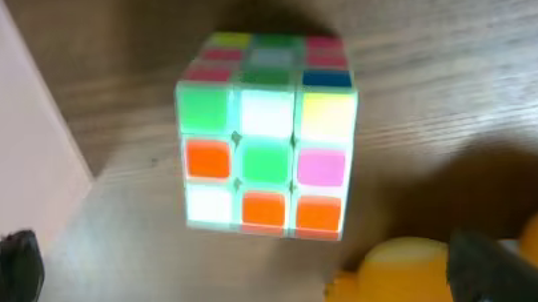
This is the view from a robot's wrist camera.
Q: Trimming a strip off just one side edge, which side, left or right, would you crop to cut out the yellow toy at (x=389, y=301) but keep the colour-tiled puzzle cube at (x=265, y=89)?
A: right
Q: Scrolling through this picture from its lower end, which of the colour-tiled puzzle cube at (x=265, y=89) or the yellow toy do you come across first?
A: the yellow toy
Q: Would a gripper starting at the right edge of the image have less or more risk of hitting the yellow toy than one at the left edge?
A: more
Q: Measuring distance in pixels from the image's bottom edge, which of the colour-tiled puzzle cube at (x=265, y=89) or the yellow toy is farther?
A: the colour-tiled puzzle cube
